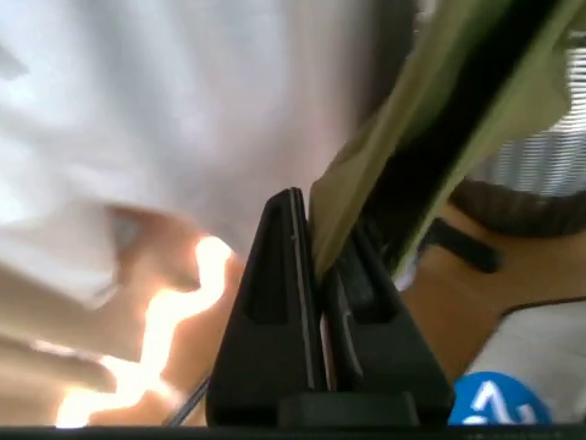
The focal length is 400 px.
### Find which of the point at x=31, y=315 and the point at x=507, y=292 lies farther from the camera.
The point at x=507, y=292.

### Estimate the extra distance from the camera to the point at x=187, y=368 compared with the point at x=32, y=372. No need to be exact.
169 millimeters.

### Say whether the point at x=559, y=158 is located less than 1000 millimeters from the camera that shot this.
Yes.

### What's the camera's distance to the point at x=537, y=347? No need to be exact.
460 millimeters.

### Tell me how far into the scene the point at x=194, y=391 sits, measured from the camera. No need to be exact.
789 millimeters.

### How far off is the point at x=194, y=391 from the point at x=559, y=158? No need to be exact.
728 millimeters.

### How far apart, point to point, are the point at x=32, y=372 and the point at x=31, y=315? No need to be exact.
122 millimeters.

